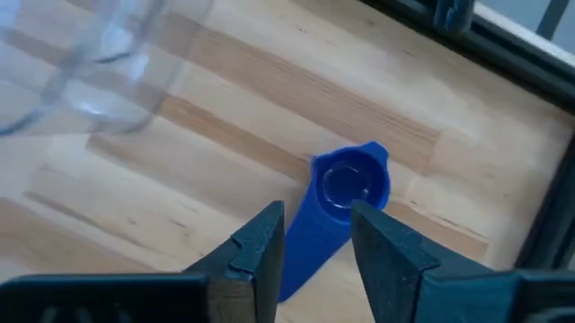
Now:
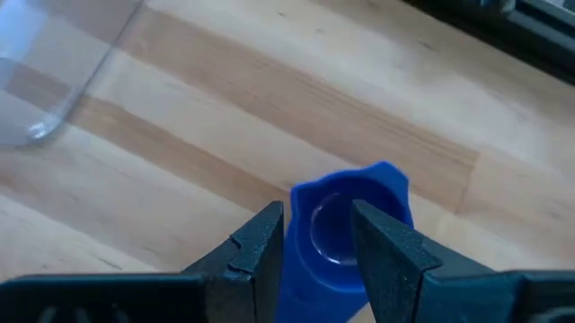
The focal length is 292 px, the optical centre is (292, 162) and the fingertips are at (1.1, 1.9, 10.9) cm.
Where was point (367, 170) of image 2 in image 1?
[361, 147]
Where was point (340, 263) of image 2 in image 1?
[343, 207]
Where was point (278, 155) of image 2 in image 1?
[300, 135]
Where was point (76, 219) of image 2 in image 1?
[166, 179]
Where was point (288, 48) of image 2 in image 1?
[306, 56]
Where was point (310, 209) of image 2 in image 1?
[323, 171]
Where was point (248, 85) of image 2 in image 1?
[277, 85]
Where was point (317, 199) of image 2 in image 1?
[328, 165]
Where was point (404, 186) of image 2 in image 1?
[386, 158]
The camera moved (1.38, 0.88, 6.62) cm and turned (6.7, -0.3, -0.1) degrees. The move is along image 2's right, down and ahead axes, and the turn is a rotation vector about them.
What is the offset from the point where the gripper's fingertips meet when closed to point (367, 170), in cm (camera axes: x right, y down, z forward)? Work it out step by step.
Same point in image 1: (361, 147)
Lens distortion: small, but the shift is too small to rely on once the turn is undone
Estimated depth ≈ 13.0 cm
Right of the camera = (x - centre x) × depth / focal length = (367 - 292) × 13.0 / 292 = 3.3 cm
Down from the camera = (y - centre y) × depth / focal length = (170 - 162) × 13.0 / 292 = 0.4 cm
From the fingertips = (right, down, depth) - fingertips = (3.3, 0.4, 13.0) - (1.1, 1.9, 10.9) = (2.2, -1.5, 2.1) cm
Is that point where the fingertips would close? no
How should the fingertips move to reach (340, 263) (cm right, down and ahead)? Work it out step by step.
Same point in image 1: (343, 207)
Lens distortion: small
Corrected for the turn = (343, 207) rotated by (-6.7, 0.3, 0.1) degrees = (346, 243)
Parallax in y = 243 - 263 = -20 px
Pixels from centre = 243 - 162 = 81 px
Depth = (focal length × move down - pixels from centre × move ahead) / parallax = (292 × 0.88 - 81 × 6.62) / (-20) = (256.96 - 536.22) / (-20) = -279.26 / (-20) = 14.0 cm
Right of the camera = (x - centre x) × depth / focal length = (340 - 292) × 14.0 / 292 = 2.3 cm
Down from the camera = (y - centre y) × depth / focal length = (263 - 162) × 14.0 / 292 = 4.8 cm
From the fingertips = (right, down, depth) - fingertips = (2.3, 4.8, 14.0) - (1.1, 1.9, 10.9) = (1.2, 2.9, 3.1) cm
Is that point where the fingertips would close? no
